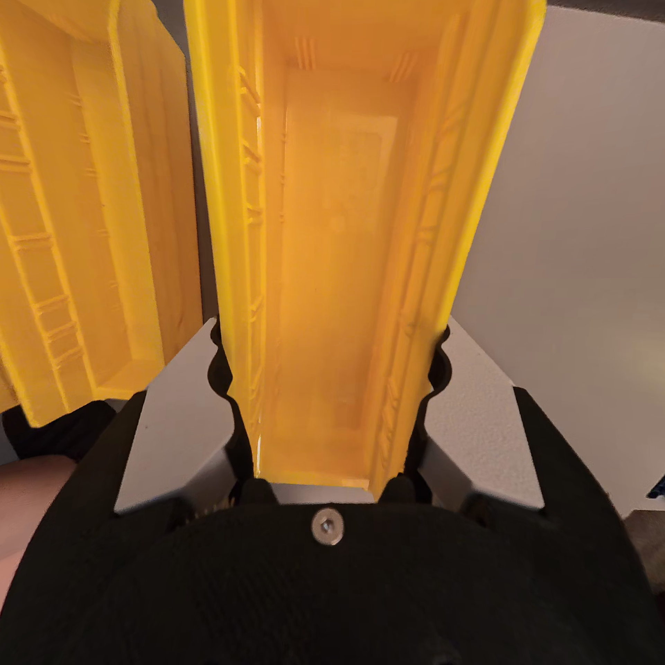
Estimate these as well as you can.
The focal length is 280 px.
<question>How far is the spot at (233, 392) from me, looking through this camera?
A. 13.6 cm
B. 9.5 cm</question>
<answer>A</answer>
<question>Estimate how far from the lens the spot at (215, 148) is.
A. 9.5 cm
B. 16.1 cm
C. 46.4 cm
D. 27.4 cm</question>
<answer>A</answer>
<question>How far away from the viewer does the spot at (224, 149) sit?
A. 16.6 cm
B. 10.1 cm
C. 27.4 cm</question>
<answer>B</answer>
